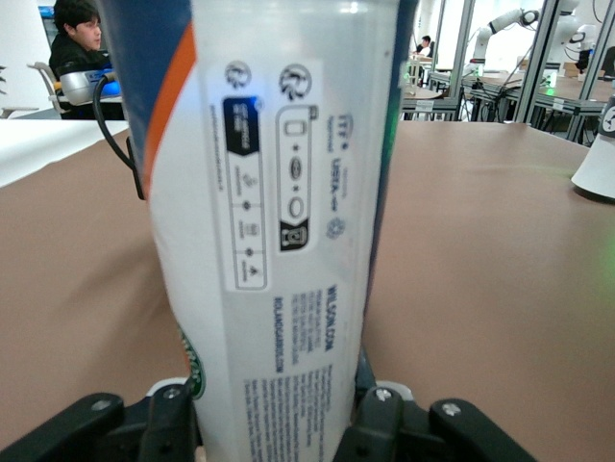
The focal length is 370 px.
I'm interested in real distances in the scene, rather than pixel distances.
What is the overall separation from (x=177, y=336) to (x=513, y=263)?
13.48 inches

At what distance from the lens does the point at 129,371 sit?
263 mm

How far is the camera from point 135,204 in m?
0.532

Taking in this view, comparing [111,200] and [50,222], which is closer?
[50,222]

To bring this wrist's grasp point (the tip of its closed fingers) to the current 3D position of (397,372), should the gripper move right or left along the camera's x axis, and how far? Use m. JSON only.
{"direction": "right", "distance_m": 0.072}

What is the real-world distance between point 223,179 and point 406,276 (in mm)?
325

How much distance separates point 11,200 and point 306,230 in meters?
0.643

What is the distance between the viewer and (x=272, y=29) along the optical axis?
2.47 inches

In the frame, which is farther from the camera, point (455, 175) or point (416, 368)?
point (455, 175)

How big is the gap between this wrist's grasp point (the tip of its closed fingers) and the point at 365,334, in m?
0.147

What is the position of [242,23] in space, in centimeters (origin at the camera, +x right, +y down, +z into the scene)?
(-1.1, -3.5, 6.2)

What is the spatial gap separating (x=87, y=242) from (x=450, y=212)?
1.517 ft

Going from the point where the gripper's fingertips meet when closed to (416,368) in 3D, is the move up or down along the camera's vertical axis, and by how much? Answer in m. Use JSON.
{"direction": "down", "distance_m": 0.034}

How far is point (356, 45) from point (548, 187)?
663mm

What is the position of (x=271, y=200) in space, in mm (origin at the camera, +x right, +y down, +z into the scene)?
(-8, -7, 74)

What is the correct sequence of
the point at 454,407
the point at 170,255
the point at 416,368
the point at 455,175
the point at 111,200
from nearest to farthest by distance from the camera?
the point at 170,255 → the point at 454,407 → the point at 416,368 → the point at 111,200 → the point at 455,175

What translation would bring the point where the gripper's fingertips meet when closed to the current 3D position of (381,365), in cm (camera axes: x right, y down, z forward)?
(6.2, 3.2, 10.7)

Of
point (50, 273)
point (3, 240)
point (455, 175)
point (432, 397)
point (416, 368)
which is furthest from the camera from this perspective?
point (455, 175)

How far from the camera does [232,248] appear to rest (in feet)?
0.261

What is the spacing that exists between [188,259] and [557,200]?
0.622 m

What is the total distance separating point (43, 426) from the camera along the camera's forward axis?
0.098 meters

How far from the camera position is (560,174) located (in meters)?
0.665

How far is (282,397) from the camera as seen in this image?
3.85 inches

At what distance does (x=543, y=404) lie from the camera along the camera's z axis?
241 millimetres

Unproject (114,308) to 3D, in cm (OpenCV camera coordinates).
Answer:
(-17.1, 6.4, 32.4)

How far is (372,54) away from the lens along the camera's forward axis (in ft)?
0.230

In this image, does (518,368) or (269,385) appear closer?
(269,385)
